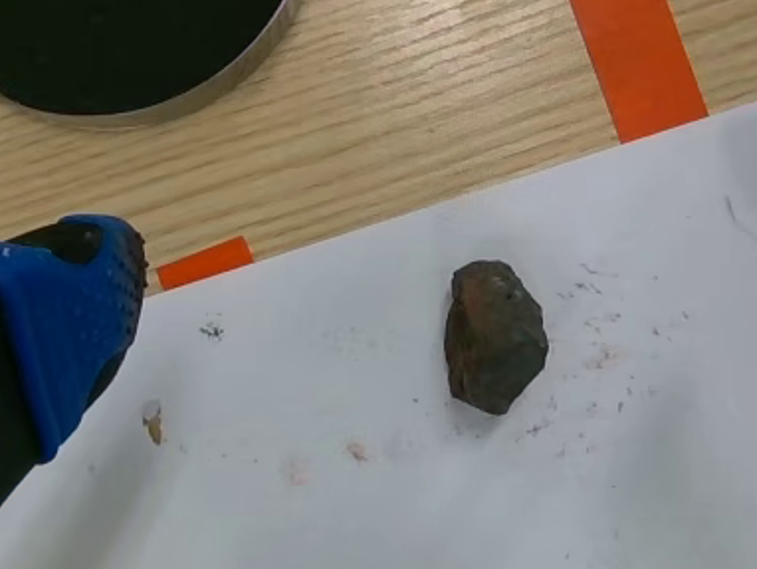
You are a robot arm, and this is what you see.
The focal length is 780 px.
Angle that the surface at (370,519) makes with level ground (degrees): 0
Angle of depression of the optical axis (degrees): 88
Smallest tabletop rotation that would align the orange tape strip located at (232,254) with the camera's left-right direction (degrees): 18
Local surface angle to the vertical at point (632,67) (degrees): 89
